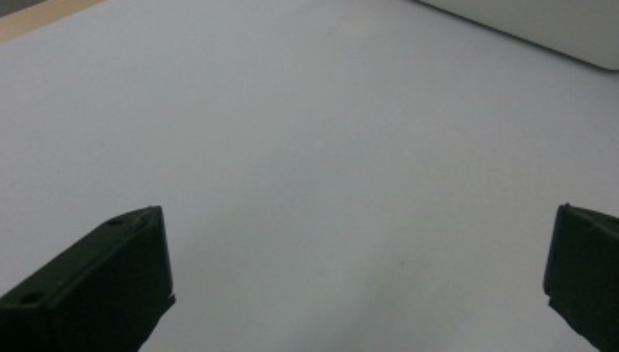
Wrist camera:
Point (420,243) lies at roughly 193 millimetres from the camera.
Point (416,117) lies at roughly 253 millimetres from the camera.
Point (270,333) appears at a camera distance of 167 millimetres.
